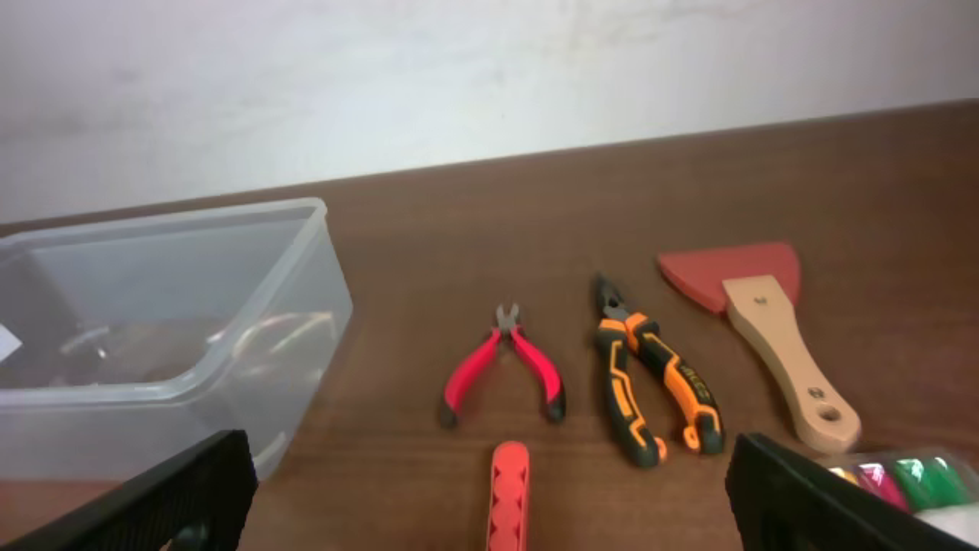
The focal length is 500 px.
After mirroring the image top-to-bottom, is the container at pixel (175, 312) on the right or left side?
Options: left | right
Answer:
left
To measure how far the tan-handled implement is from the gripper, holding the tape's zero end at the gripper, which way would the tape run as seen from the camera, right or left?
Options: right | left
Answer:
right
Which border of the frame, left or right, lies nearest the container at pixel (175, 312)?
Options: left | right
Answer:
left
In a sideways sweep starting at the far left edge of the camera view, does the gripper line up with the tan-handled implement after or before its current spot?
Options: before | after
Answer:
after
